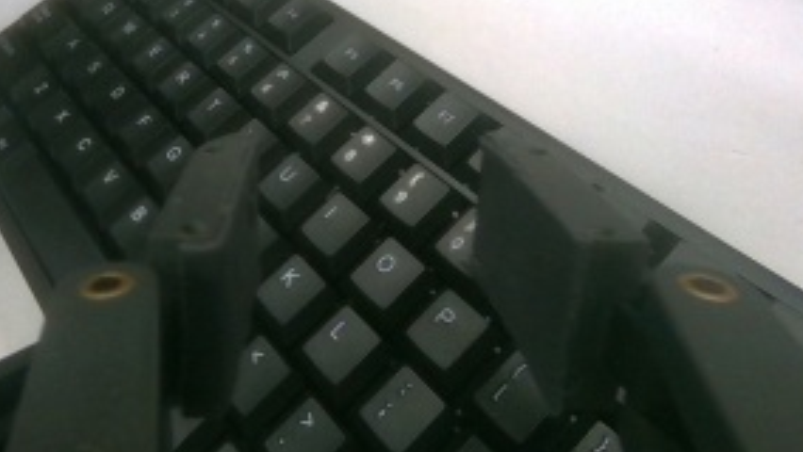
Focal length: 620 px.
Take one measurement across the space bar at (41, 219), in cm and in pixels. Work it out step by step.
Real size ≈ 1.7 cm
Edge pixels: (21, 231), (68, 205)
Size in pixels = sqrt((68 - 21)^2 + (231 - 205)^2) = 54 px
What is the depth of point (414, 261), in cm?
14.3
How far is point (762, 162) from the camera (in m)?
0.158
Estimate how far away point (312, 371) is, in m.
0.138
